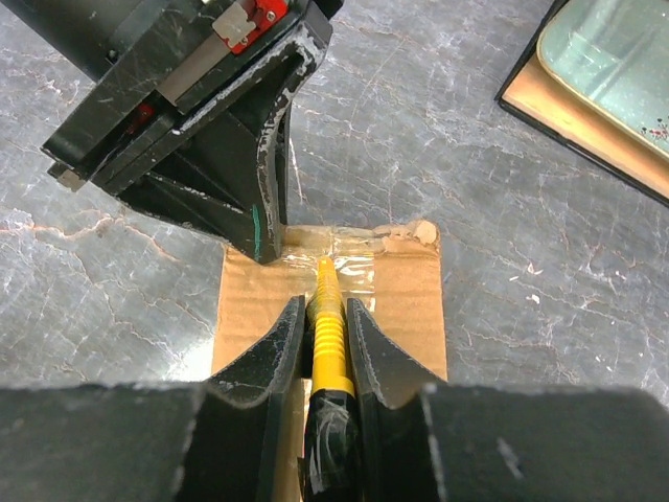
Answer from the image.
the spot at pixel (119, 177) camera range (centimetres):
14.4
camera depth of the spot at pixel (84, 22) (centimetres):
10.9
distance the spot at pixel (622, 267) to the spot at pixel (454, 151) (centimetres):
17.2
depth of the spot at pixel (622, 267) (centimetres):
34.1
camera-to-spot at pixel (514, 168) distance (centimetres):
36.6
depth to the spot at pixel (119, 126) (centimetres):
13.4
range to the spot at pixel (454, 151) (centimetres):
37.2
